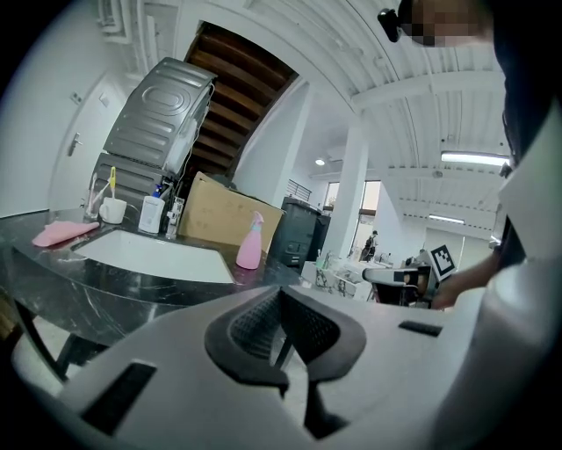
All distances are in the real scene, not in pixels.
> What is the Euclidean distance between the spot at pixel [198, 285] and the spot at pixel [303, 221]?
1.26m
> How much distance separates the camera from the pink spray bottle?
0.46m
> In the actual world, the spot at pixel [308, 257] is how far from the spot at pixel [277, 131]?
1.65m
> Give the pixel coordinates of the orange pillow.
not in frame
